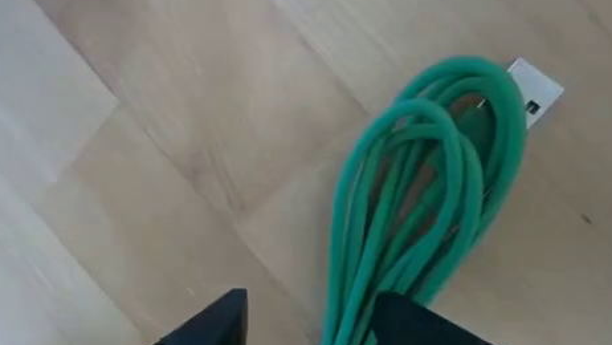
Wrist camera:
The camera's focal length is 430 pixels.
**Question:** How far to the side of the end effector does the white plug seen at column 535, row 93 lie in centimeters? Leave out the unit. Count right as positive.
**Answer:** +4.0

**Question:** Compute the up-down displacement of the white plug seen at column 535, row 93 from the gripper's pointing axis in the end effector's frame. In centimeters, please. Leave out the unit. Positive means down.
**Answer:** -5.3

